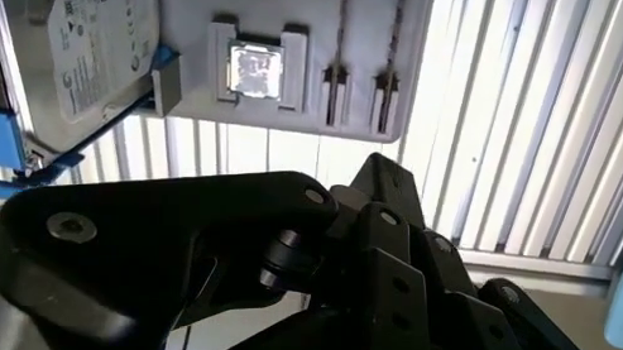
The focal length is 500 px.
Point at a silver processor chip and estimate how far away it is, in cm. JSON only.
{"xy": [255, 65], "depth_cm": 33.3}
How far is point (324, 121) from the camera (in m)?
0.356
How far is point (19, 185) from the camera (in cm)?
22.0
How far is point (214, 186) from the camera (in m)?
0.098
